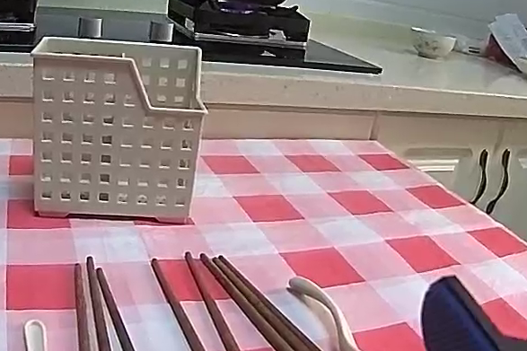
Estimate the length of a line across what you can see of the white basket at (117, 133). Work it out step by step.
True span: about 14.4 cm
Opposite edges: (32, 125), (202, 134)
Span in the image = sqrt((202 - 32)^2 + (134 - 125)^2) = 170 px
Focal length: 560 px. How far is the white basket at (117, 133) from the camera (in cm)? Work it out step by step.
Distance = focal length * true span / span in the image = 560 * 14.4 / 170 = 47.4 cm
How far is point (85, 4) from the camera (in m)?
1.169
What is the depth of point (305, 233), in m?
0.506
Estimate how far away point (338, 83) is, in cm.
74.0
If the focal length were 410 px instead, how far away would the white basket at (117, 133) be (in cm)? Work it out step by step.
Distance = focal length * true span / span in the image = 410 * 14.4 / 170 = 34.7 cm
